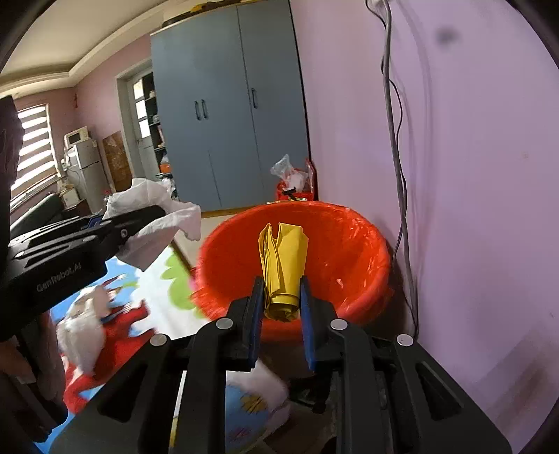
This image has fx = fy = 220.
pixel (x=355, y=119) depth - 0.382 m
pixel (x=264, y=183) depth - 1.759 m
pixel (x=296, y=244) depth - 0.128 m
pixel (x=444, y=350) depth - 0.142 m
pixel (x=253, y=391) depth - 0.156 m
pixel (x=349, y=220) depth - 0.338 m
